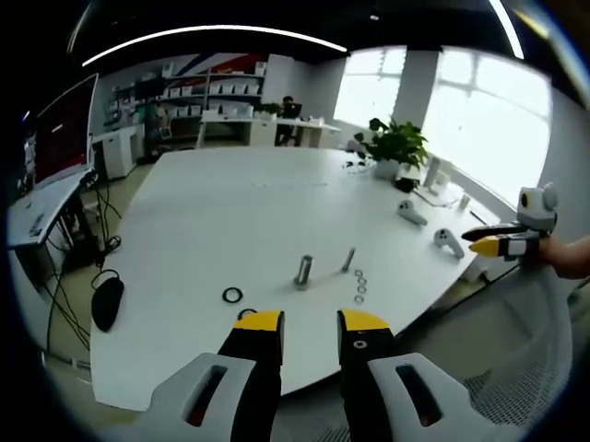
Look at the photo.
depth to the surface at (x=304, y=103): 4.9 meters
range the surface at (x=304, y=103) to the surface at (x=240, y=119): 3.1 meters
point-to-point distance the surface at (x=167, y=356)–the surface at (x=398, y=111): 3.4 meters
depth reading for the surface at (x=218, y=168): 0.8 meters
